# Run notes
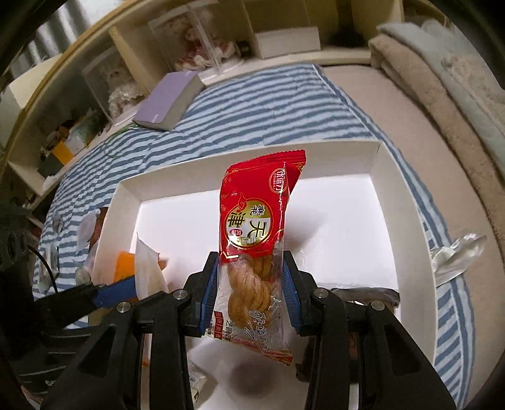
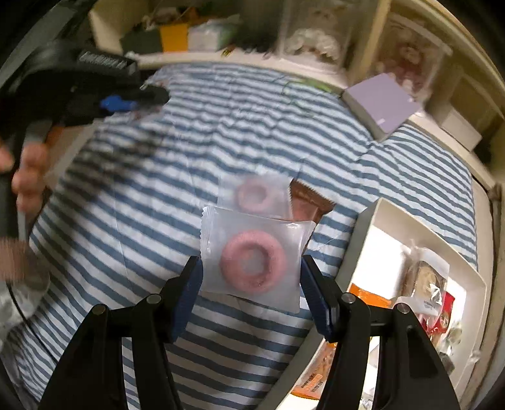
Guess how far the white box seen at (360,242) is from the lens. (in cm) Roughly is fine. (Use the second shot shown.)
The depth is 17 cm.

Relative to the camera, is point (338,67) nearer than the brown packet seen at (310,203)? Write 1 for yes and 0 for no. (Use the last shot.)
0

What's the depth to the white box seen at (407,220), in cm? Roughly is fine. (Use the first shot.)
Approximately 13 cm.

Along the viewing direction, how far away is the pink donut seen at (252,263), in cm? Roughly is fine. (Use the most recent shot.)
Roughly 13 cm from the viewpoint.

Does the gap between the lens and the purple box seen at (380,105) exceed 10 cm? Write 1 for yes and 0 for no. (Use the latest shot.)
1

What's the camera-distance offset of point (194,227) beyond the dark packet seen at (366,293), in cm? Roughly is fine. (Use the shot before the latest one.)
My estimate is 9 cm.

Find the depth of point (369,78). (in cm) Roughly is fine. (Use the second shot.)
27 cm, roughly.

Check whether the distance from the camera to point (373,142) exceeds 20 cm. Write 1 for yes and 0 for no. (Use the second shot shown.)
1

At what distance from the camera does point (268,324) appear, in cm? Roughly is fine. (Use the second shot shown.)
17 cm from the camera.

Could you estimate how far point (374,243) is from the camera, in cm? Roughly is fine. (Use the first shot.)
Maybe 16 cm.

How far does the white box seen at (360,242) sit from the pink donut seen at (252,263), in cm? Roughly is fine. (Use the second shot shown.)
I'd say 11 cm.

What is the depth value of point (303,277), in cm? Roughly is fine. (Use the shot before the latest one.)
The camera is 9 cm from point (303,277).

